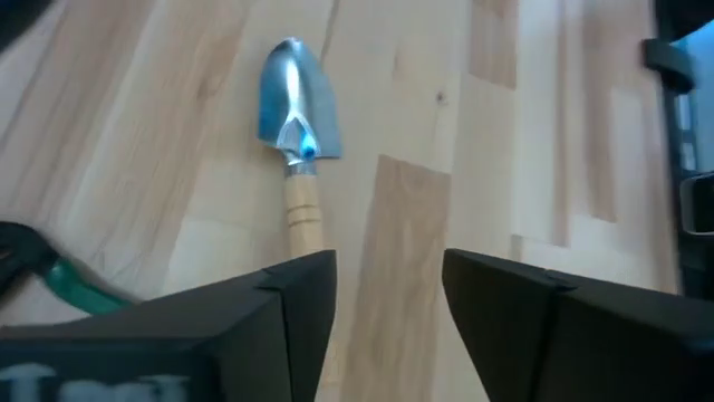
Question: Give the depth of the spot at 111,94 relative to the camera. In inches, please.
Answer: 6.5

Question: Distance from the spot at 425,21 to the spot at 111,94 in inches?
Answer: 7.3

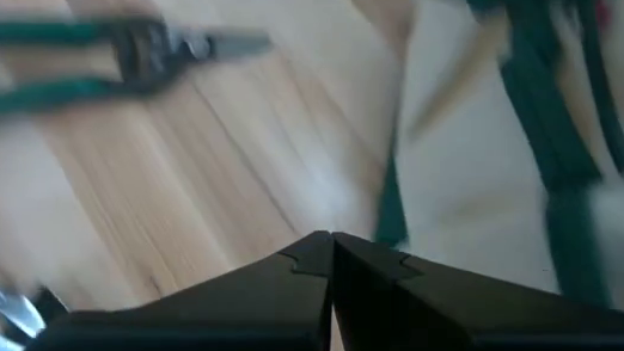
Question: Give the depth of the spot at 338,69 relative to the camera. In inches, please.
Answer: 8.1

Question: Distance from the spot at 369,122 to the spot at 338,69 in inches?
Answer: 1.3

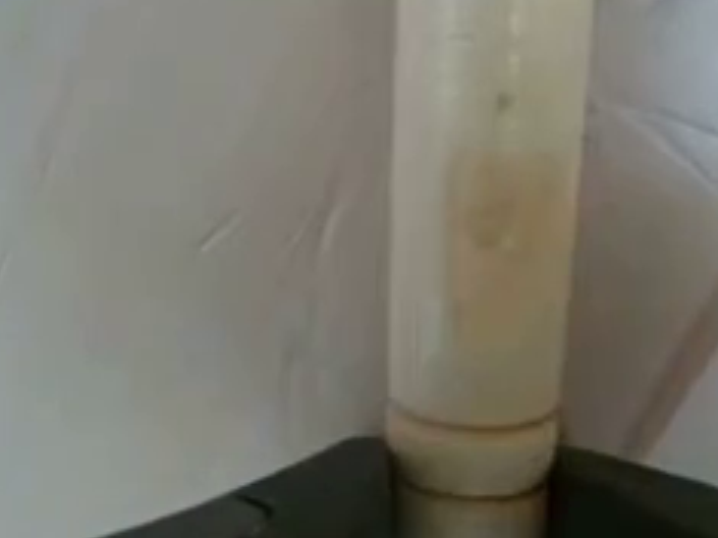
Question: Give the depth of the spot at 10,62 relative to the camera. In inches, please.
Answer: 4.0

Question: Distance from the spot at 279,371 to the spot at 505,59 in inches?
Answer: 1.7

